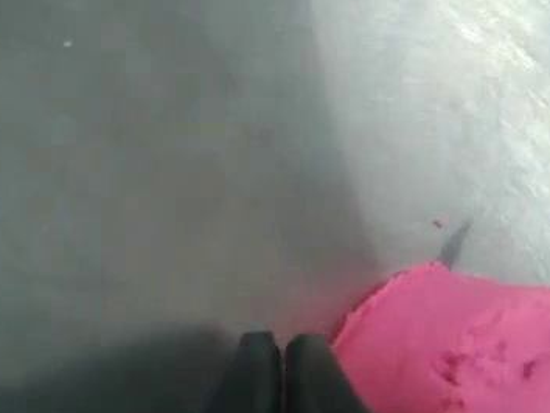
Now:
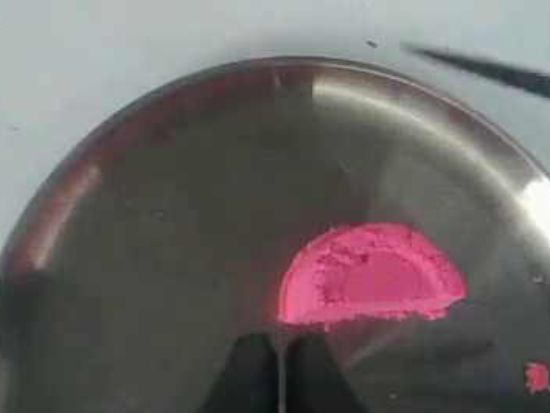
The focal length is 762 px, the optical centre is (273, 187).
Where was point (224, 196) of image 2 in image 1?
[216, 11]
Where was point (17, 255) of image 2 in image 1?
out of view
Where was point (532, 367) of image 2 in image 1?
out of view
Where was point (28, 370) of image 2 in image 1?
out of view
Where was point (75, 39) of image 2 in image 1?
out of view
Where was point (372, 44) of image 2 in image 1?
out of view
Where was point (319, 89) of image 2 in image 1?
out of view
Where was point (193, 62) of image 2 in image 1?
out of view
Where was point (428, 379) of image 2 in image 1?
out of view
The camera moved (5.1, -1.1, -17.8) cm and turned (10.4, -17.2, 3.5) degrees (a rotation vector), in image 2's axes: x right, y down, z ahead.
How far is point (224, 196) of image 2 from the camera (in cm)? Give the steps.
Match in image 1: (216, 11)
Lens distortion: small
Corrected for the turn = (216, 11) rotated by (-10.4, 17.2, -3.5) degrees = (440, 148)
Shift in x = 440 − 224 = 216 px
Pixels from centre = 440 − 273 = 167 px
Depth = (focal length × move right − pixels from centre × move ahead) ÷ shift = (762 × 5.1 − 167 × (-17.8)) ÷ 216 = (3886.2 − (-2972.6)) ÷ 216 = 6858.8 ÷ 216 = 31.8 cm
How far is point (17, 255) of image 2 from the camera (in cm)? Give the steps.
Match in image 1: out of view, so can't triangulate
Depth ≈ 28.0 cm
